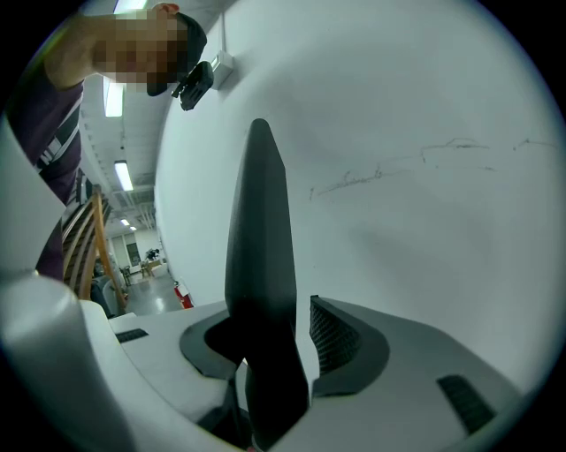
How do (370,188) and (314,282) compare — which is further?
(314,282)

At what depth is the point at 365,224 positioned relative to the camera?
0.133 m

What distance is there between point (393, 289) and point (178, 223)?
789 millimetres

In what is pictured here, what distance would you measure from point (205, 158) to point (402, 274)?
48.6cm

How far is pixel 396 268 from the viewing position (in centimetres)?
11.7

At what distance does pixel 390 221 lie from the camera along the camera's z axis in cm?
11.6

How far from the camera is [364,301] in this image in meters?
0.146

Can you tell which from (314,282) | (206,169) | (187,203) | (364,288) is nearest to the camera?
(364,288)

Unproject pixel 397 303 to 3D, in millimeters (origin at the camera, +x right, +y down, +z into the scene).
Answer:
(139, 93, 119)

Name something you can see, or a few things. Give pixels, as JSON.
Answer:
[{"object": "nozzle", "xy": [259, 257]}]

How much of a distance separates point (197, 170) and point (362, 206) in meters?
0.457

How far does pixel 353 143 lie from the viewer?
0.122m

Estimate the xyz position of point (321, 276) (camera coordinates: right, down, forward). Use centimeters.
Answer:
(5.5, 7.3, 18.3)

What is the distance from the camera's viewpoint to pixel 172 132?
531 millimetres

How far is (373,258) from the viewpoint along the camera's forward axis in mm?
133

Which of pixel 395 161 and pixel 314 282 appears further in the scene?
pixel 314 282

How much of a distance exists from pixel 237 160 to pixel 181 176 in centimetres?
39.8

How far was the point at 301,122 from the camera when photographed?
15.3cm
